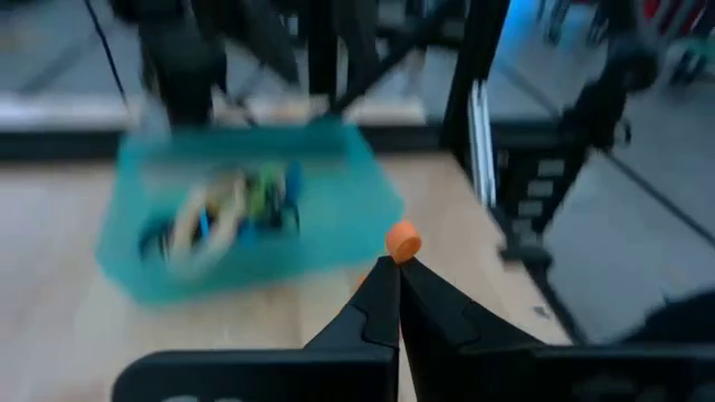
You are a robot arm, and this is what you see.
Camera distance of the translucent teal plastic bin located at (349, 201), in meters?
Approximately 0.434m.
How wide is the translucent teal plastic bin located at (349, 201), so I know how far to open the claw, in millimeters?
Approximately 252mm.
